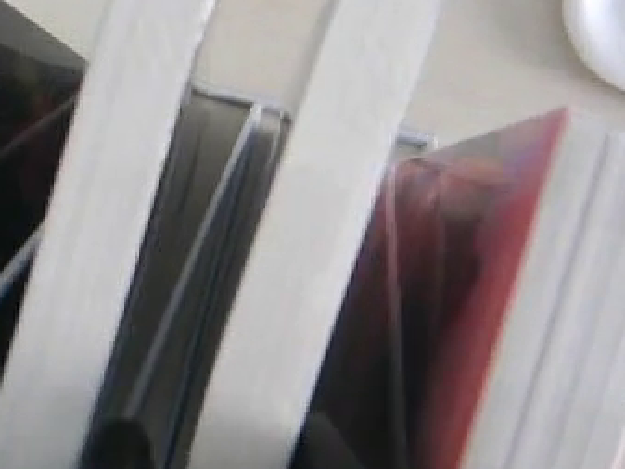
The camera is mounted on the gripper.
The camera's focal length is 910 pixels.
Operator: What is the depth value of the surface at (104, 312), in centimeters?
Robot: 10.2 centimeters
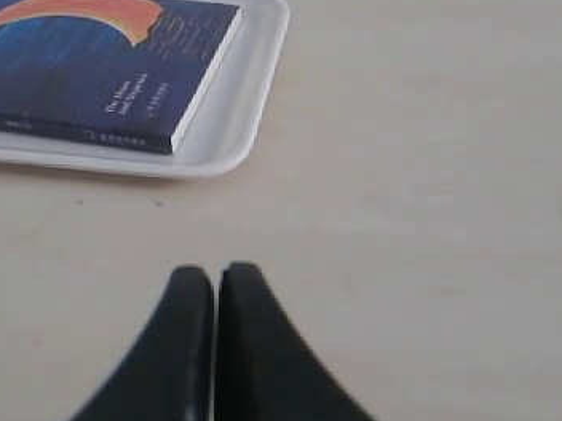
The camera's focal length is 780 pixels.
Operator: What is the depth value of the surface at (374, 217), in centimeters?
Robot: 37.9 centimeters
